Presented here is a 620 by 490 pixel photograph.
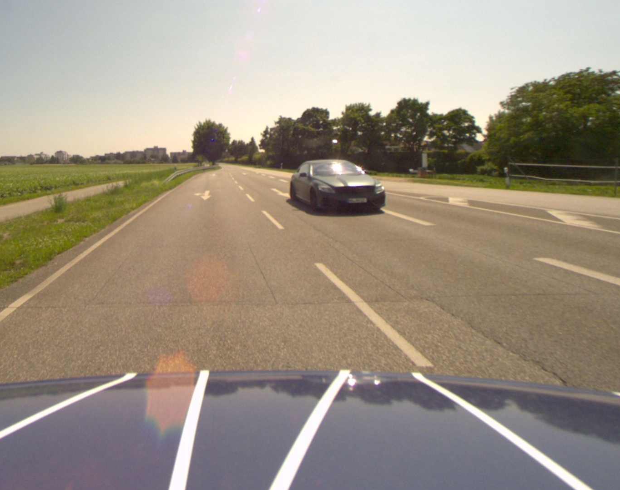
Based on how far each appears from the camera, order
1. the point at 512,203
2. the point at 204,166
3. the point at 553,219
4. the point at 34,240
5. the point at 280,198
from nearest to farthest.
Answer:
the point at 34,240, the point at 553,219, the point at 512,203, the point at 280,198, the point at 204,166

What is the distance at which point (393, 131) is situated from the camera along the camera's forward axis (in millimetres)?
83568

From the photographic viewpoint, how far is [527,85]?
6378 centimetres

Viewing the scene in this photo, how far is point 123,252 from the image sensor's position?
7236 mm

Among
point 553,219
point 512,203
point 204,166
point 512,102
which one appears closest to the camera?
point 553,219

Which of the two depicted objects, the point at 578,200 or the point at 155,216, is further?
the point at 578,200

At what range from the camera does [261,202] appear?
15.3 m

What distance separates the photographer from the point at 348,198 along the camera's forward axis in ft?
42.0

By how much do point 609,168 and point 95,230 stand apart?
67.0 m

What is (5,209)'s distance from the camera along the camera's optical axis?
13949 mm

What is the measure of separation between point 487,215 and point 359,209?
3.16 meters

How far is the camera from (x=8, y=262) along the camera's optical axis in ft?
19.6

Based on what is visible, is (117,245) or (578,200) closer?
(117,245)

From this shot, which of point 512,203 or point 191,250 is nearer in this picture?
point 191,250

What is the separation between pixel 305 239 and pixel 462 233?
322cm

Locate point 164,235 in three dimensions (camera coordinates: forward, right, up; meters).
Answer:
(8.89, -3.27, 0.15)

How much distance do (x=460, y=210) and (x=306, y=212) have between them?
4.20 m

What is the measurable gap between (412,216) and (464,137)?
81792mm

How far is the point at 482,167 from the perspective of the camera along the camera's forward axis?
77982 mm

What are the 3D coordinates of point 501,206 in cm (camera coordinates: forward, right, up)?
(1395, 532, 127)

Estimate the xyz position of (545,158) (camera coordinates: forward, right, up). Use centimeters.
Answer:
(6147, 2894, 1176)

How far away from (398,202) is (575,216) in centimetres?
463

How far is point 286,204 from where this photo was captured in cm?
1450
